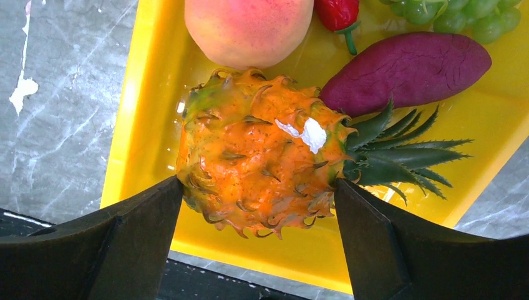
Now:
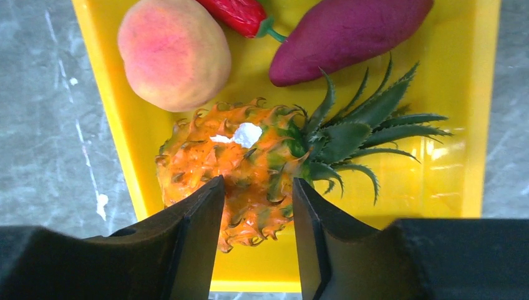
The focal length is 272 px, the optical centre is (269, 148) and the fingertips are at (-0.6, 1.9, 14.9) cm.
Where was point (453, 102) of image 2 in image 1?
[461, 176]
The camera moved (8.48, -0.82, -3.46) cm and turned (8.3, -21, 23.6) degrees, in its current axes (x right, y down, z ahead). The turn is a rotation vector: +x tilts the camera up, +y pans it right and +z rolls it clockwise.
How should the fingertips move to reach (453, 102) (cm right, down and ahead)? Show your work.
Same point in image 1: (461, 176)
Lens distortion: small
With the camera's turn undone = (461, 176) rotated by (-8.3, 21, -23.6) degrees = (676, 93)
Disparity in x = 676 - 453 = 223 px
Pixels from centre = 676 - 269 = 407 px
Depth = (focal length * move right - pixels from centre * move ahead) / disparity = (272 * 8.48 - 407 * (-3.46)) / 223 = (2306.56 - (-1408.22)) / 223 = 3714.78 / 223 = 16.7 cm
Right of the camera ~ 11.5 cm
Down from the camera ~ -2.9 cm
From the fingertips = (right, down, depth) - fingertips = (11.5, -2.9, 16.7) - (-0.6, 1.9, 14.9) = (12.1, -4.8, 1.8) cm
Between the fingers? no
